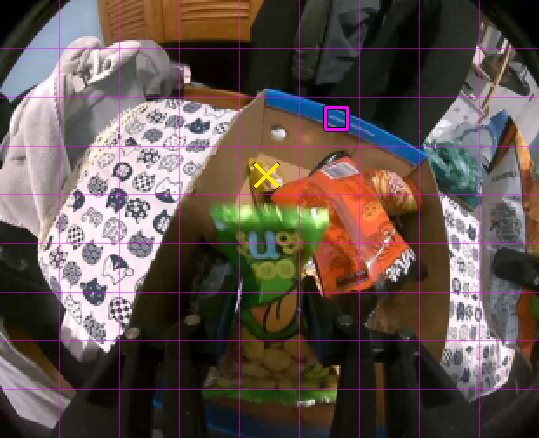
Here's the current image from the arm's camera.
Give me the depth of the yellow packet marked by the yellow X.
236 mm
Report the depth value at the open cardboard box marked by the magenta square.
209 mm
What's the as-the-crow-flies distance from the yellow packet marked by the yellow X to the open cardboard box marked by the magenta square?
111 mm
